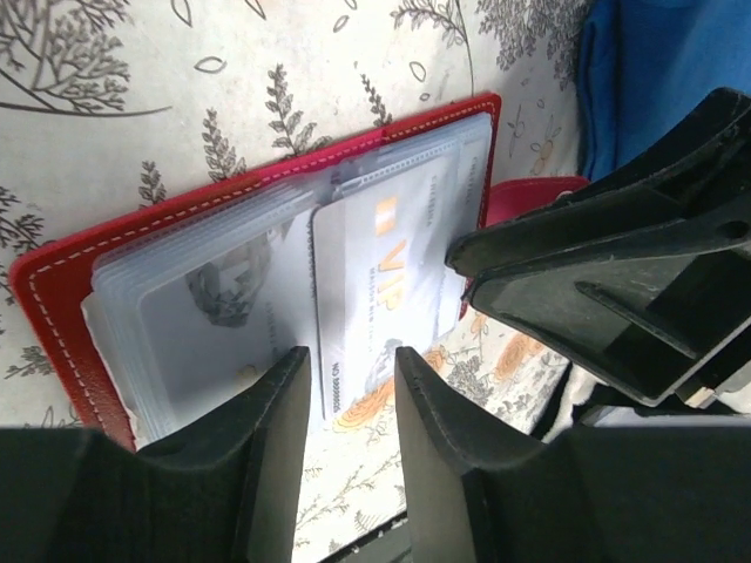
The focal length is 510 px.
For the blue cloth @ (667, 49) to get to the pale VIP credit card @ (380, 246), it must be dragged across the image to the left.
The way the pale VIP credit card @ (380, 246) must go, vertically in the frame, to land at the blue cloth @ (667, 49) is up.
